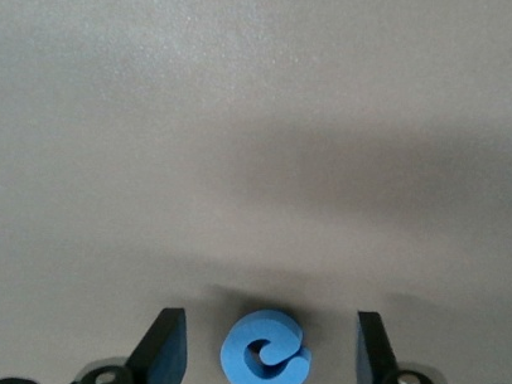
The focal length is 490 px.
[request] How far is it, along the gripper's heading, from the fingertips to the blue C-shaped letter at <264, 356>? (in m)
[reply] The blue C-shaped letter at <264, 356> is 0.013 m ahead.
